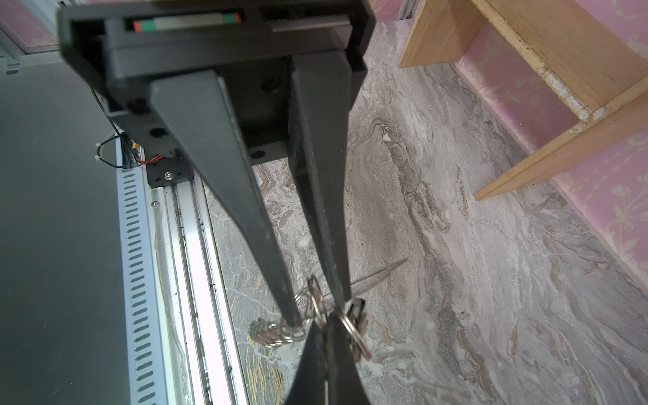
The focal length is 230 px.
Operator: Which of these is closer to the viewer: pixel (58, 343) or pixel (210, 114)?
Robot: Closer: pixel (210, 114)
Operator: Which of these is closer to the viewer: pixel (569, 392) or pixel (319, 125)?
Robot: Closer: pixel (319, 125)
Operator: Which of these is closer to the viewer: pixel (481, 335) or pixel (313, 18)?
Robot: Closer: pixel (313, 18)
